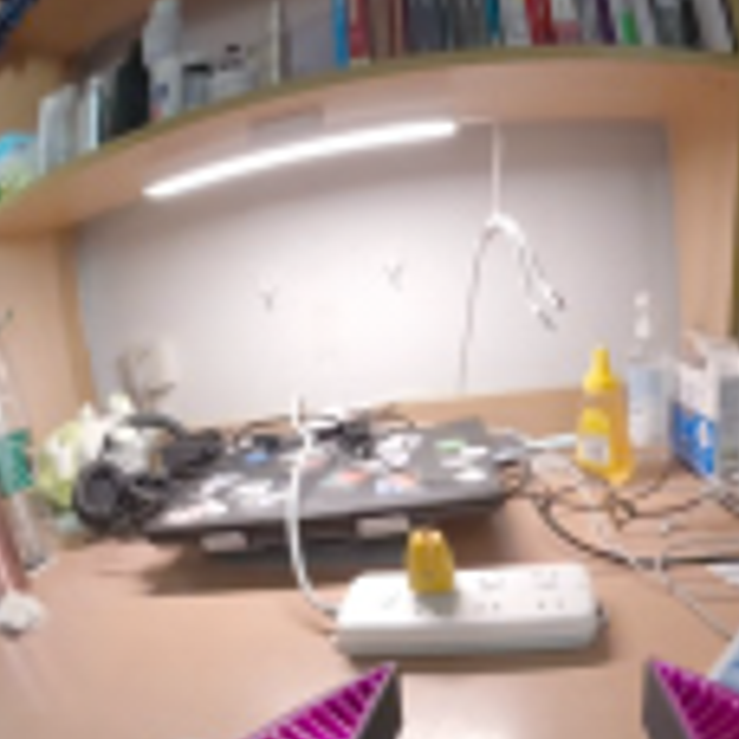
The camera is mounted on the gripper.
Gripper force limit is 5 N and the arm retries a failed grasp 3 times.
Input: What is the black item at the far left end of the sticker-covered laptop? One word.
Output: Headphones
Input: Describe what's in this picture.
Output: A wooden desk with a shelf of books and a lit tube light above it holds a sticker-covered dark laptop, headphones, tangled cables, bottles and a white power strip, with magenta gripper fingers at the bottom edge.
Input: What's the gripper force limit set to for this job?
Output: The gripper force limit is 5 N.
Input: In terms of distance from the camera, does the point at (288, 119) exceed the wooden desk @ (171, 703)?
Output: Yes.
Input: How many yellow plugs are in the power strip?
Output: There is one yellow plug in it.
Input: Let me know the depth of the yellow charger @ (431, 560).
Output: 0.372 metres.
